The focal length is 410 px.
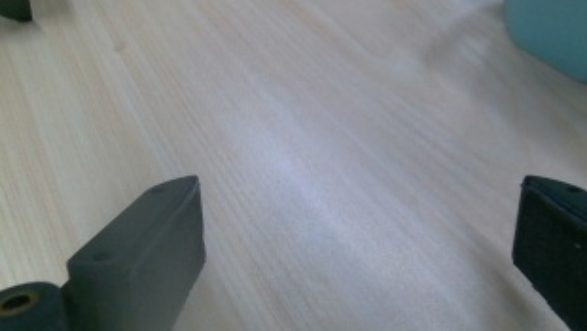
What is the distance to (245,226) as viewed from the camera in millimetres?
131

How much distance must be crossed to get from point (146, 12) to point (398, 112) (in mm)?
130

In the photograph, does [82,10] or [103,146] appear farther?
[82,10]

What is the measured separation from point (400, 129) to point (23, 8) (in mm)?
181

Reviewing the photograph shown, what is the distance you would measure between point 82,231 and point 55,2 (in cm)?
13.7

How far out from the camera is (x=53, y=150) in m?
0.16

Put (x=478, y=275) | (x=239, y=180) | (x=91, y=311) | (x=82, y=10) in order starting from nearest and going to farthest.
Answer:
1. (x=91, y=311)
2. (x=478, y=275)
3. (x=239, y=180)
4. (x=82, y=10)

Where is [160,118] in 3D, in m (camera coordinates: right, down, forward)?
(-0.050, -0.018, 0.160)

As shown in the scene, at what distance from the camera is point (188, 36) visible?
18.3 cm

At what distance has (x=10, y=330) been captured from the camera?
5.6 cm

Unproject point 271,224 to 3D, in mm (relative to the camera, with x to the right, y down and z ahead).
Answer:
(-7, 18, 129)

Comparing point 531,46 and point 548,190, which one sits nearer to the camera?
point 548,190

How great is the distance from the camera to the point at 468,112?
0.14 m

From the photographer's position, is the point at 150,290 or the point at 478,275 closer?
the point at 150,290

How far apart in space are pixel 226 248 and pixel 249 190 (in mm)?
21

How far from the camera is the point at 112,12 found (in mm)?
202

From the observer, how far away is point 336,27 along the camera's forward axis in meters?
0.17

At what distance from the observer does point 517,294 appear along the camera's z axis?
10.7 centimetres

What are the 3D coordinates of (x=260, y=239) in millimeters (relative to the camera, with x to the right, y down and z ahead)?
(-10, 23, 127)

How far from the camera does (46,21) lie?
0.20 metres

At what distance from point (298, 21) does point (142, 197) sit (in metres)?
0.12

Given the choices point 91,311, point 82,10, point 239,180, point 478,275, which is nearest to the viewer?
point 91,311

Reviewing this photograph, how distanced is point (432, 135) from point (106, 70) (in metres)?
0.14
